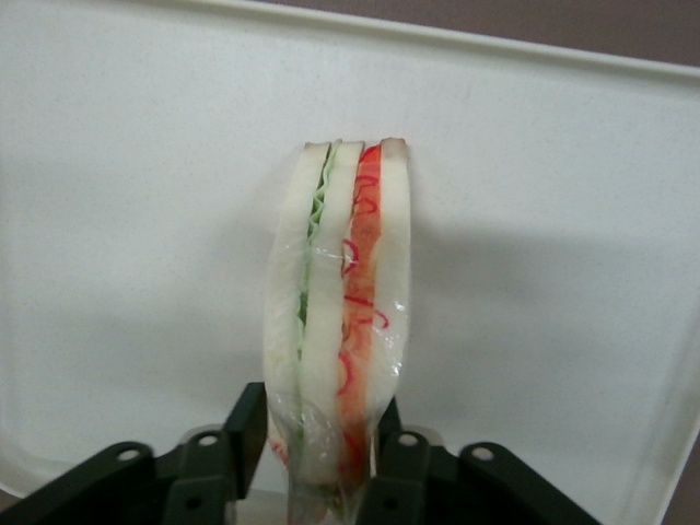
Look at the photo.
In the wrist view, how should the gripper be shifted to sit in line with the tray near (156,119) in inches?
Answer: Left by 3.1in / up by 4.5in
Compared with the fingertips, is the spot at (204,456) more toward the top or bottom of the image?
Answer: Bottom
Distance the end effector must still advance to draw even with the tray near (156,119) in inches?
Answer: Roughly 2.0in
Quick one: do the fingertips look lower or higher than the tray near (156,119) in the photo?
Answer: Lower
